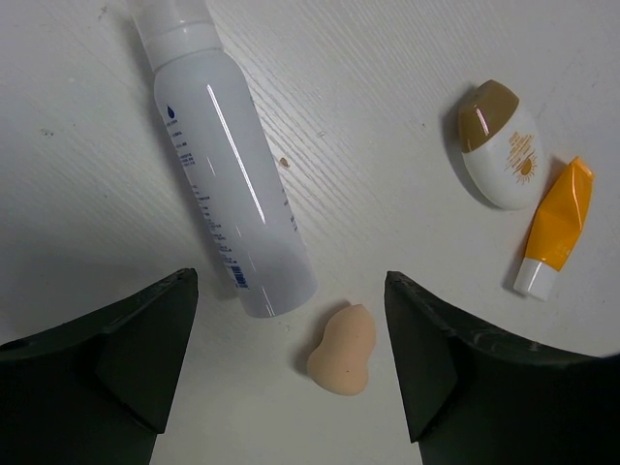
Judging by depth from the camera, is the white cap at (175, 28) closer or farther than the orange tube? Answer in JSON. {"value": "closer"}
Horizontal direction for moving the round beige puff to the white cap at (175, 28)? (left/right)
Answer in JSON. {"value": "left"}
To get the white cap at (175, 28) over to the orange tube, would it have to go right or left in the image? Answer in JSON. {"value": "right"}
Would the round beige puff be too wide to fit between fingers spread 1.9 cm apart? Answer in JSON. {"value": true}
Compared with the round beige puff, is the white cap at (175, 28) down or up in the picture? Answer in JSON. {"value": "up"}
